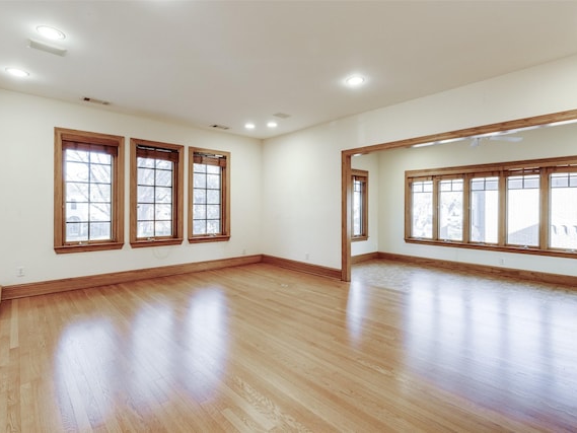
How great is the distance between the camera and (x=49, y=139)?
442 centimetres

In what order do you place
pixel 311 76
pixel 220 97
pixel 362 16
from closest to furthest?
pixel 362 16 < pixel 311 76 < pixel 220 97

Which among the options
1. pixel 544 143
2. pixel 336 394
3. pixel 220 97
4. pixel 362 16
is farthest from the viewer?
pixel 544 143

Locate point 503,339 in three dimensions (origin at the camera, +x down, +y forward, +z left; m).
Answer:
(1.22, 3.10, -2.13)

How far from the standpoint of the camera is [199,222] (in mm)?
6212

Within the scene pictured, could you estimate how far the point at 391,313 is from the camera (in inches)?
149

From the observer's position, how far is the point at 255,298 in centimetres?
437

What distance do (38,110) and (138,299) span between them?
310 centimetres

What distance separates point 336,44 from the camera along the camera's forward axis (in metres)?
2.97

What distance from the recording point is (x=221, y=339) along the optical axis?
9.84 feet

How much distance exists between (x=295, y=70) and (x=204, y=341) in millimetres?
3080

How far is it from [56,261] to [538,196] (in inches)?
329

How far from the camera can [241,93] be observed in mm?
4246

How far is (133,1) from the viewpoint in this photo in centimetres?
232

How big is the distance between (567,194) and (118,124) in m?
7.95

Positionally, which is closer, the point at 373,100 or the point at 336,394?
the point at 336,394

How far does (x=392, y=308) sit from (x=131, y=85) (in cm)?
446

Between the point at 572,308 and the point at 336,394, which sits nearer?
the point at 336,394

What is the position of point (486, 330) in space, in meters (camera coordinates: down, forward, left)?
(1.22, 3.34, -2.11)

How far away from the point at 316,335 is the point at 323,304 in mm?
1017

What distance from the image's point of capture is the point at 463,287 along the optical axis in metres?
5.19

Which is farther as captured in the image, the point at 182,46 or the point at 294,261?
the point at 294,261

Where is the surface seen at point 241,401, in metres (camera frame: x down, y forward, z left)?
(1.23, 2.03, 0.31)
